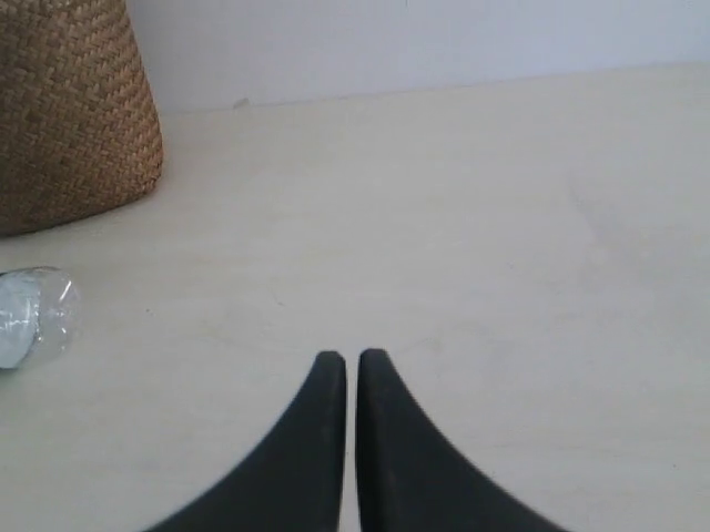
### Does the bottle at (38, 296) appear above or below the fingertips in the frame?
above

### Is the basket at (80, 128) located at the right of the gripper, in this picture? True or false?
false

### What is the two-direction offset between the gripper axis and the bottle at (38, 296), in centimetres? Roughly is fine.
left 24 cm, down 11 cm

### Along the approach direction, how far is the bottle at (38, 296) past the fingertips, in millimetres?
roughly 282 mm

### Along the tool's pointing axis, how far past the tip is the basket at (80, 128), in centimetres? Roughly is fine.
roughly 36 cm

